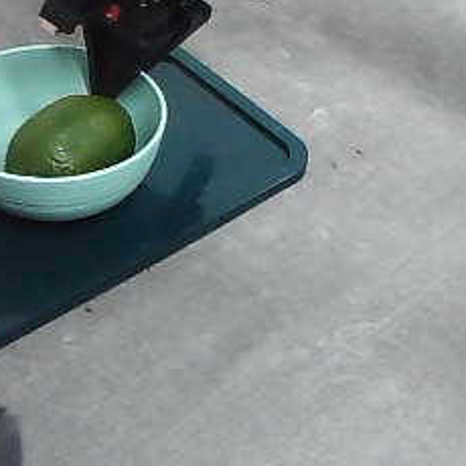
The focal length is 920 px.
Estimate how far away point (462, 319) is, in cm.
53.6
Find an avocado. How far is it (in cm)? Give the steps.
Location: (84, 134)
Endpoints: (15, 136), (134, 136)
Size in the image = 134 - 15 = 119 px
Actual size ≈ 6.5 cm
Depth = focal length × actual size / size in the image = 920 × 6.5 / 119 = 50.3 cm
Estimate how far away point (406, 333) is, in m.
0.52
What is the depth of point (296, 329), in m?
0.51
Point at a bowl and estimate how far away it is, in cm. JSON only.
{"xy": [3, 90], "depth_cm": 54.4}
